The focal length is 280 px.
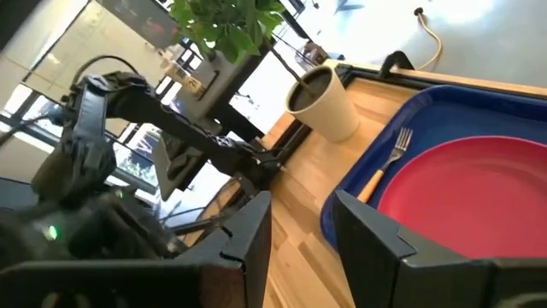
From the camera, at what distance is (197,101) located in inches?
43.98

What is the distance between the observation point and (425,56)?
5.719 feet

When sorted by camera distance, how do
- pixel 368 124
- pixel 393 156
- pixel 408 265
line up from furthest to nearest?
1. pixel 368 124
2. pixel 393 156
3. pixel 408 265

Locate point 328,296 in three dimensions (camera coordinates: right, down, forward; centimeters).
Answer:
(8.3, 23.8, 46.2)

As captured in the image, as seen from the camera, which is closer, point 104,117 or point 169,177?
point 104,117

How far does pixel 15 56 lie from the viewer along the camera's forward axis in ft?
8.356

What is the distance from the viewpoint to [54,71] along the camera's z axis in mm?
2611

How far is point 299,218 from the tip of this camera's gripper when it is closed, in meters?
0.510

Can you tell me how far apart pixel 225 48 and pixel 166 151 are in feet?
2.826

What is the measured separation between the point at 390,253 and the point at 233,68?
1.052 meters

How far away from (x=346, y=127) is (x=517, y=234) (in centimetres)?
35.3

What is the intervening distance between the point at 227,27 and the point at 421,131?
1.287ft

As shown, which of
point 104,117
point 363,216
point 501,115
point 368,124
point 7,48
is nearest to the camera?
point 363,216

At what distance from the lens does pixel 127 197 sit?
31.3cm

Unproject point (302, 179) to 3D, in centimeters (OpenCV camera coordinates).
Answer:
(5.7, 5.8, 66.5)

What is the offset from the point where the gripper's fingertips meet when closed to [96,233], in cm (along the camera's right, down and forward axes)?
(-18.4, 5.7, 15.0)

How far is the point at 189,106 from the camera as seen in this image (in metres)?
1.156

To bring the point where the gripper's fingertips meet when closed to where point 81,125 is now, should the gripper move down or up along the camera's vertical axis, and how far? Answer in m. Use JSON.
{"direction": "up", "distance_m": 0.056}

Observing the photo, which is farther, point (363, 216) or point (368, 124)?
point (368, 124)

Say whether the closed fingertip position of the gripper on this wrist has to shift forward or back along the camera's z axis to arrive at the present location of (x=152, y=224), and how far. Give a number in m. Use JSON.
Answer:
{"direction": "forward", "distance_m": 0.191}

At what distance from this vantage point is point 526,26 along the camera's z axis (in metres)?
1.405

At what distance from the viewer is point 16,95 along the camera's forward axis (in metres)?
2.827

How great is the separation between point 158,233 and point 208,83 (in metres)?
0.932

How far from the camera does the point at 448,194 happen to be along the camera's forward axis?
0.406 meters

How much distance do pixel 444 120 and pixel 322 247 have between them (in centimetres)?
31.9

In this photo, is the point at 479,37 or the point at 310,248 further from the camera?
the point at 479,37

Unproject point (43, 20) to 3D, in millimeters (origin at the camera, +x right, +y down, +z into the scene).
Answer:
(-2174, -1238, 2515)
